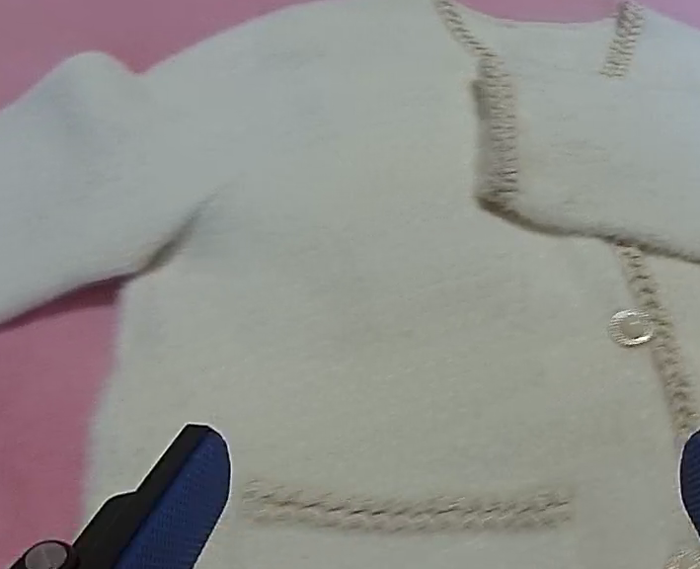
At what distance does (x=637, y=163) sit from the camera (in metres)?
0.38

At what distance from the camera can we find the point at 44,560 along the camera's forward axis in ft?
0.24

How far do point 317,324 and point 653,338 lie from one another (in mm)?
184

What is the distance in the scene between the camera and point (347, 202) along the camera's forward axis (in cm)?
35.3

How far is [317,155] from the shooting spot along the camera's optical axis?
1.223 ft

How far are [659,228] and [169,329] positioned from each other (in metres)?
0.30

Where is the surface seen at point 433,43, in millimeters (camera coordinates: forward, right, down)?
(440, 60, -185)

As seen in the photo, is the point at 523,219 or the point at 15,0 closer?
the point at 523,219

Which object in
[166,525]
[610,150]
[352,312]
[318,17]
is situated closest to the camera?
[166,525]

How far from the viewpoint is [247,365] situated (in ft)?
0.98

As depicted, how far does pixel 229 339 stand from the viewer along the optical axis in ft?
1.01

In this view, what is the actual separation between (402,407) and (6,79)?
0.42 meters

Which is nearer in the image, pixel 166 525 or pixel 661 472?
pixel 166 525

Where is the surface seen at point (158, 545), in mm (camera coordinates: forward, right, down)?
(86, -31, 40)

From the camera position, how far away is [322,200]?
0.35m

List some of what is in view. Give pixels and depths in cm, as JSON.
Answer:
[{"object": "cardigan", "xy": [402, 311], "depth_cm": 31.6}]

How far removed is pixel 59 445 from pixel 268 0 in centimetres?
39.3

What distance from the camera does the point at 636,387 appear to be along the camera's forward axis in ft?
0.95
